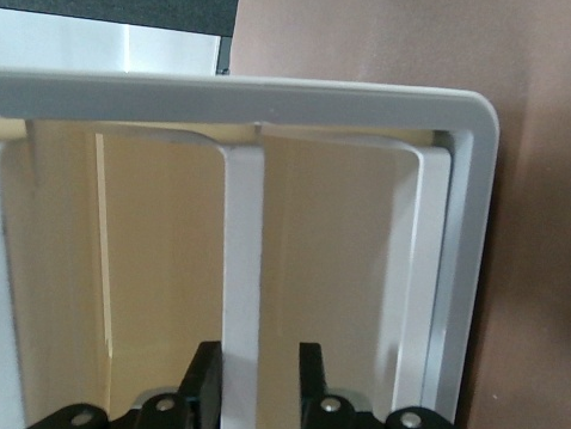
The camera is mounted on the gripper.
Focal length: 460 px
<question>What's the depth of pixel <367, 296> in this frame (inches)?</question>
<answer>About 8.2 in</answer>
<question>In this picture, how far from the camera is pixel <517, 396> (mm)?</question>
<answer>About 158 mm</answer>
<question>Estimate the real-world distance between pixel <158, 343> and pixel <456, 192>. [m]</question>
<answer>About 0.325 m</answer>
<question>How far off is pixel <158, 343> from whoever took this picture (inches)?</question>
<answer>About 16.1 in</answer>
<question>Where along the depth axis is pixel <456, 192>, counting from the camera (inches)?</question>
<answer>About 6.3 in</answer>
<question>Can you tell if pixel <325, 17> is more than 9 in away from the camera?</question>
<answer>Yes</answer>
